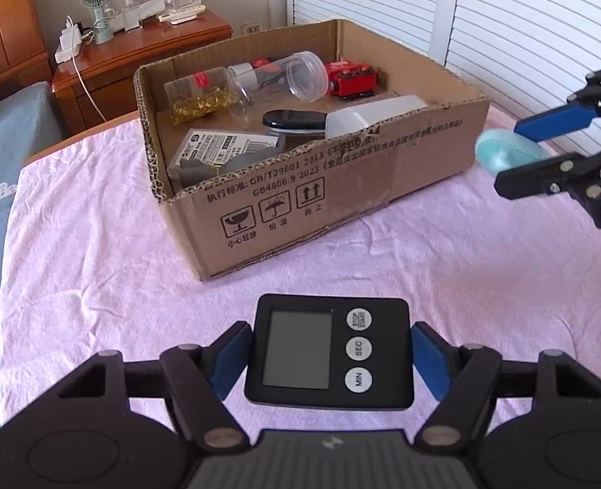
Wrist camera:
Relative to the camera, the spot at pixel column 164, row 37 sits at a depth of 77.8 cm.
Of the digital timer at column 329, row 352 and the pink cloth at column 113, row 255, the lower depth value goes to the digital timer.
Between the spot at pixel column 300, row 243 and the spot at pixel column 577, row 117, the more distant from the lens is the spot at pixel column 300, row 243.
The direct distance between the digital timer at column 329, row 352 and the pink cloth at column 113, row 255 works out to 20.0 cm.
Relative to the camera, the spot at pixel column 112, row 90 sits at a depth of 76.8 cm.
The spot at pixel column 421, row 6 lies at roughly 65.5 cm from the camera.
